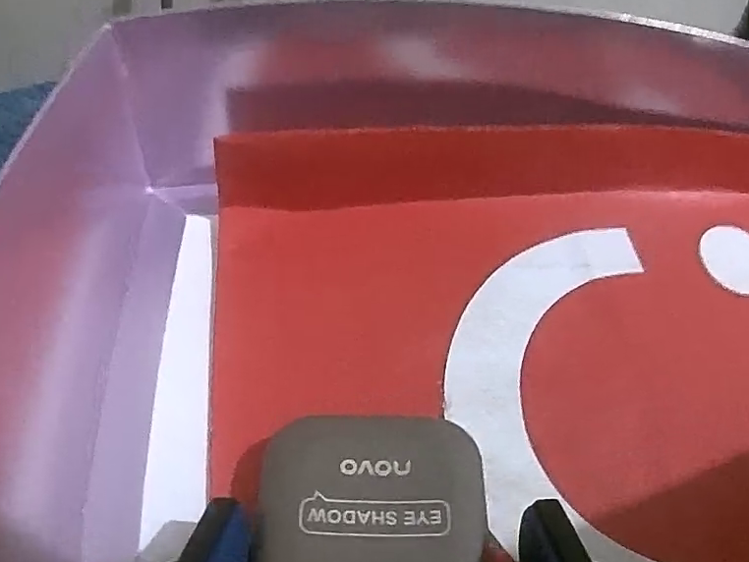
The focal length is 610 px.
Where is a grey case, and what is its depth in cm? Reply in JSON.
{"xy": [373, 505], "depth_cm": 12.3}
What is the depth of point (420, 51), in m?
0.170
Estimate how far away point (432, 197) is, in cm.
20.0
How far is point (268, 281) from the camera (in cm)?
18.0
